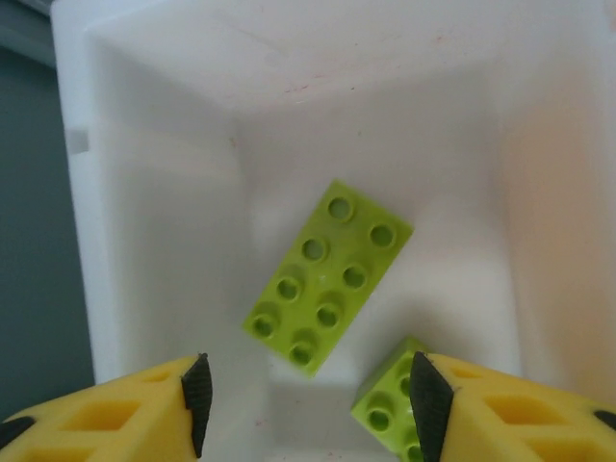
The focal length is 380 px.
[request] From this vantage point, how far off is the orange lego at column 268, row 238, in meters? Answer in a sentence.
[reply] I can't spot any orange lego.
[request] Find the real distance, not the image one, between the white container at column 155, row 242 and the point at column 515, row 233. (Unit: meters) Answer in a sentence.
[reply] Taking depth into account, the white container at column 155, row 242 and the point at column 515, row 233 are 0.117 meters apart.
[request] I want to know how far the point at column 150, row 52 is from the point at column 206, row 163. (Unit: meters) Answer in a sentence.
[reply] Measured in 3D, the distance from the point at column 150, row 52 to the point at column 206, row 163 is 0.044 meters.
